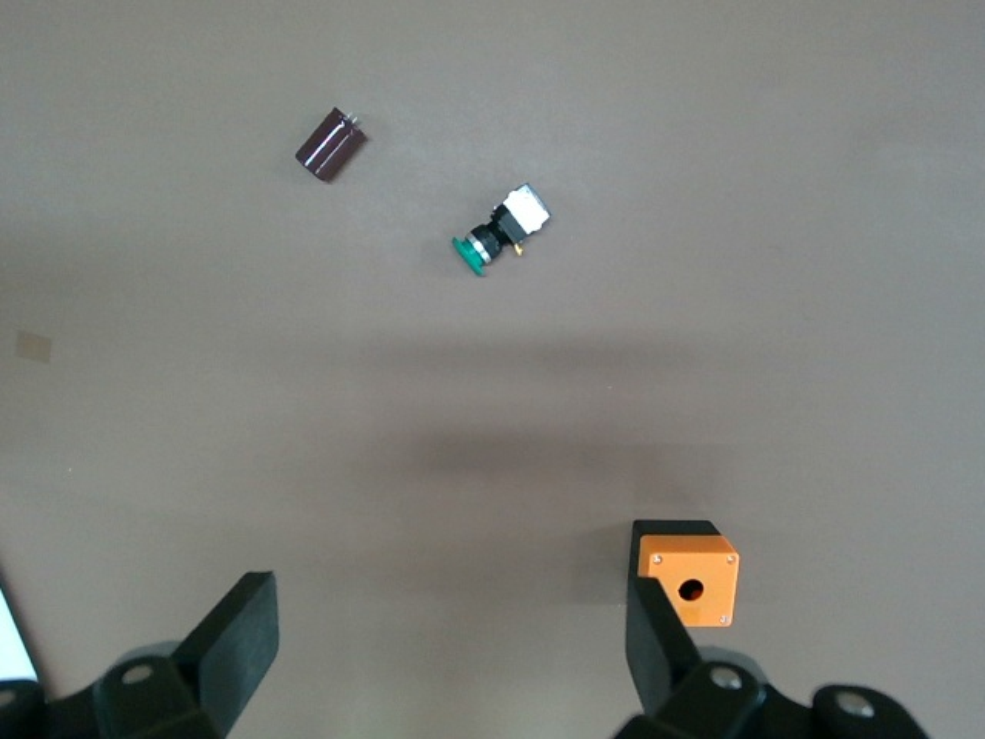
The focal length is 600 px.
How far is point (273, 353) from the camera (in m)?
0.526
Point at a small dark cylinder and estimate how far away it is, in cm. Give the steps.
Position in the image: (336, 139)
Edge pixels: (308, 170), (353, 120)
Apparent size = √((353 - 308)² + (170 - 120)²) = 67 px
Physical size ≈ 5.3 cm
Distance from the camera = focal length × physical size / apparent size = 600 × 5.3 / 67 = 47.5 cm
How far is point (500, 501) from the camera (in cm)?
55.9
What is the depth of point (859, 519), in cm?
56.6
